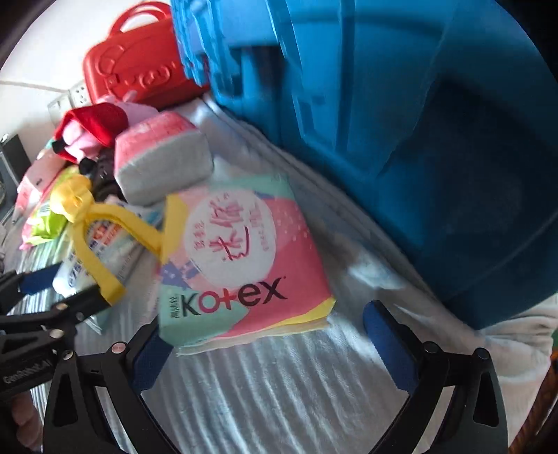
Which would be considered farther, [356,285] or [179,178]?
[179,178]

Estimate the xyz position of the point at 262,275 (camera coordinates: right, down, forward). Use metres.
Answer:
(-0.005, 0.014, 0.085)

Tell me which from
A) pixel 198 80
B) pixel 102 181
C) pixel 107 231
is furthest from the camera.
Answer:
pixel 198 80

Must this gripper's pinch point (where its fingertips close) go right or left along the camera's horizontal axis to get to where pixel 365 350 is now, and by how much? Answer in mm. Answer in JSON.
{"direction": "right", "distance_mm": 47}

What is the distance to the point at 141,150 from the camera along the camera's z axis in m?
0.143

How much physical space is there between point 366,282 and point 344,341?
0.037 m

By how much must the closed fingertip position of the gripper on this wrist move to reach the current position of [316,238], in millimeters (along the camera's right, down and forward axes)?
(24, -37, 1)

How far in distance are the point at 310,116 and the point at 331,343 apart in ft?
0.353

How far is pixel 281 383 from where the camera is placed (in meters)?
0.090

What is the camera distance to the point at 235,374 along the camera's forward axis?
0.304ft

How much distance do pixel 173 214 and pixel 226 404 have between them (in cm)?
10.1

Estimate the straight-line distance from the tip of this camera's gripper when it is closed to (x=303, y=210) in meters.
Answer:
0.059

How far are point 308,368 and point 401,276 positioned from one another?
2.83 inches

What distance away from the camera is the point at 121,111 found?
9.25 inches

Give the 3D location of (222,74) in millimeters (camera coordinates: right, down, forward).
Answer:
(-39, -121, 122)

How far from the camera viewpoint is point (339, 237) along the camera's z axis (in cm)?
12.2

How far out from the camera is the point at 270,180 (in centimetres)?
11.4

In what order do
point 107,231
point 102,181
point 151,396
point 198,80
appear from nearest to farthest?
point 151,396 → point 107,231 → point 102,181 → point 198,80

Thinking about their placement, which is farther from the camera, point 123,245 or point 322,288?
point 123,245

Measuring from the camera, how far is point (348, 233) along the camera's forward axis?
127 mm

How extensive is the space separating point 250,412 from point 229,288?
0.066 meters

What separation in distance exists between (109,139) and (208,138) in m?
0.150

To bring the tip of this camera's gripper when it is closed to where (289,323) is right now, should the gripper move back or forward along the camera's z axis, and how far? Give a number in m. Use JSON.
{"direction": "back", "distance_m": 0.048}

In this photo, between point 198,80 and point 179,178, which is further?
point 198,80

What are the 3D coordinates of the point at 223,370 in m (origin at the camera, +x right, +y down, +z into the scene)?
(-0.026, 0.068, 0.094)

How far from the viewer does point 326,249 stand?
12.8 cm

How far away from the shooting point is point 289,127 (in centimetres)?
17.1
